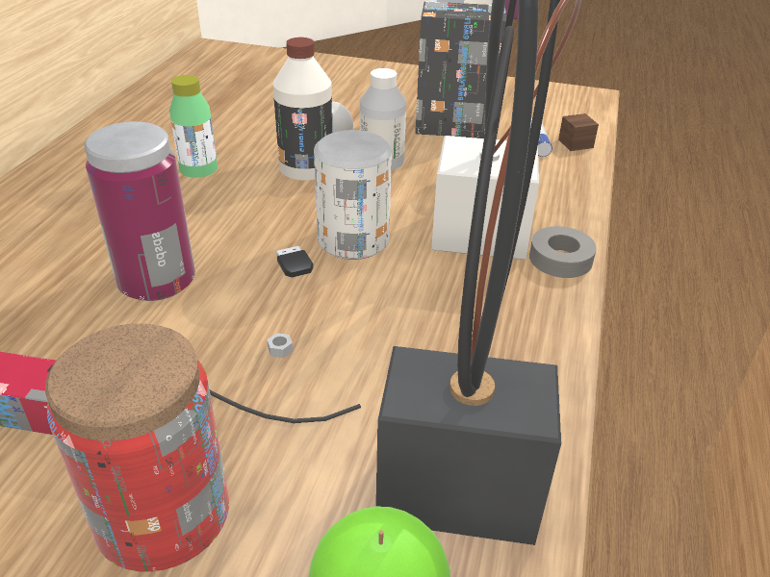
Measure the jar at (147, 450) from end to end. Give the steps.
True size ≈ 15.6 cm
Endpoints: (101, 330), (189, 559)
Size in pixels = √((189 − 101)² + (559 − 330)²) = 245 px
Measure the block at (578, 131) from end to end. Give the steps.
True size ≈ 4.9 cm
Endpoints: (575, 150), (581, 113)
Size in pixels = √((581 − 575)² + (150 − 113)²) = 37 px
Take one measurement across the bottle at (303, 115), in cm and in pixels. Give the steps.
True size ≈ 15.8 cm
Endpoints: (299, 37), (308, 179)
Size in pixels = √((308 − 299)² + (179 − 37)²) = 142 px
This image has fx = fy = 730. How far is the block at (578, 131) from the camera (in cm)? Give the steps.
Distance = focal length × true size / size in pixels = 730 × 4.9 / 37 = 96.7 cm
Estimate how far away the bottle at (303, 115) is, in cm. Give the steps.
Distance = focal length × true size / size in pixels = 730 × 15.8 / 142 = 81.2 cm
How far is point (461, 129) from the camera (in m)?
0.949
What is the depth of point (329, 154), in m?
0.681
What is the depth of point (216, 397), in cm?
58.4
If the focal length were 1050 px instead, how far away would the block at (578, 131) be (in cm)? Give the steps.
Distance = focal length × true size / size in pixels = 1050 × 4.9 / 37 = 139.1 cm
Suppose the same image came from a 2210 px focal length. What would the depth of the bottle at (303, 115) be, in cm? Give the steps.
Distance = focal length × true size / size in pixels = 2210 × 15.8 / 142 = 245.9 cm
